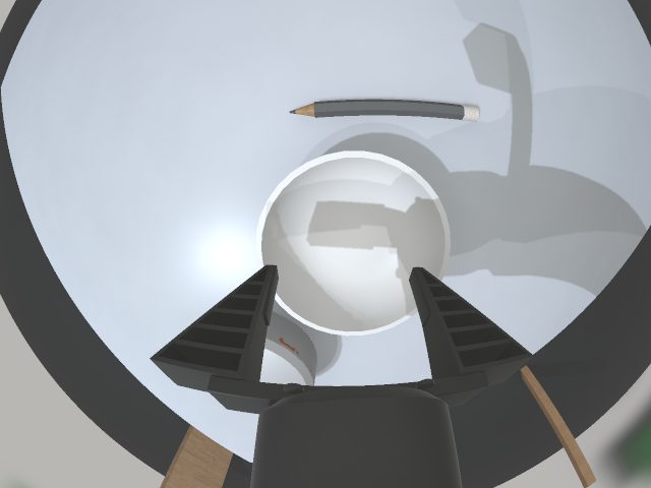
The distance from the camera to the bowl at pixel 352,241 exceeds that to the pencil at pixel 389,109 by 2.8 cm.
The distance from the camera to the surface at 81,272 exceeds that to the surface at 79,202 by 2.5 cm.
The distance from the camera to the surface at 160,278 exceeds that to the surface at 411,182 by 5.3 cm.
